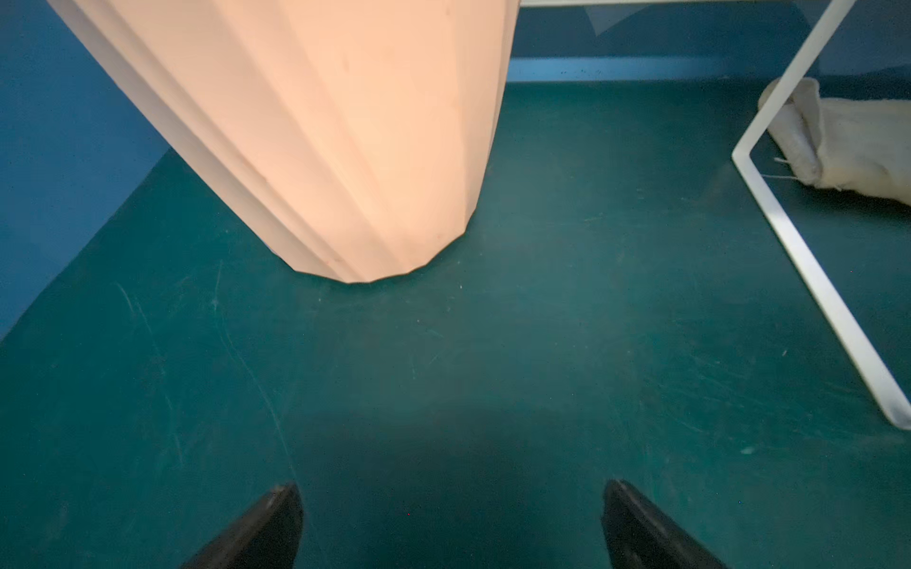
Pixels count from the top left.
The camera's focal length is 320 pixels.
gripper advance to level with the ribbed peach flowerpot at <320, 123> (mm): 40
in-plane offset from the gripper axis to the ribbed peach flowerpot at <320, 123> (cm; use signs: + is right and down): -3.8, -8.9
